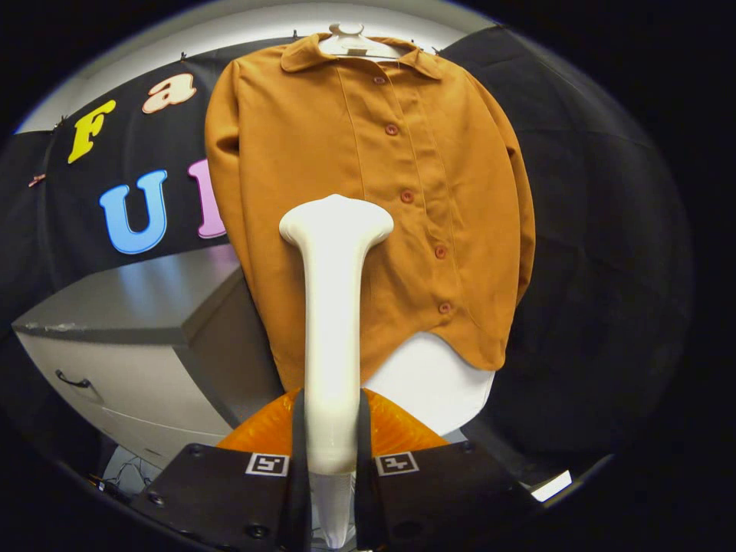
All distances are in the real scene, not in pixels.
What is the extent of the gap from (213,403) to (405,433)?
158 mm

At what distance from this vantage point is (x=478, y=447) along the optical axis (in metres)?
0.064

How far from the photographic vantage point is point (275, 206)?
0.249m

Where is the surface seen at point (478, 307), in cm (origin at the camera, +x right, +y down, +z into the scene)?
(15.1, 4.7, 31.7)

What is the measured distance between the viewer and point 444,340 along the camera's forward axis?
1.040 ft

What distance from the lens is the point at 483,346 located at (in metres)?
0.327

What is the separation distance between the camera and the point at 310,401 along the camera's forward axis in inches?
4.42

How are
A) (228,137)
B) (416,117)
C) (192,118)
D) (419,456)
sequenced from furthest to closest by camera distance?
(192,118) → (416,117) → (228,137) → (419,456)

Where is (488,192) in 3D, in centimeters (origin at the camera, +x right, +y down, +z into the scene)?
(16.5, -12.7, 29.3)

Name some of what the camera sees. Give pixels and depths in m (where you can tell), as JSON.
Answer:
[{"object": "white hanger", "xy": [349, 42]}, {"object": "grey cabinet", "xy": [145, 336], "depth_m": 0.121}, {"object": "white garment steamer", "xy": [333, 307]}, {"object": "brown-orange button-up shirt", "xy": [368, 193], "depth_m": 0.270}]

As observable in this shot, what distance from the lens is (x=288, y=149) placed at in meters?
0.239

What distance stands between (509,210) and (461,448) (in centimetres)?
33.8

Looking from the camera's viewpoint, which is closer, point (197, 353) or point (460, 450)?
point (460, 450)

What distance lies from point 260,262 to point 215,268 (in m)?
0.059

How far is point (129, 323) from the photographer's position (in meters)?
0.125

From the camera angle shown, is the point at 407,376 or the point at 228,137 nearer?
the point at 228,137

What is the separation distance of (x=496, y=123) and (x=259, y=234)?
15.34 inches

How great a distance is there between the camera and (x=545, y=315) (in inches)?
24.80
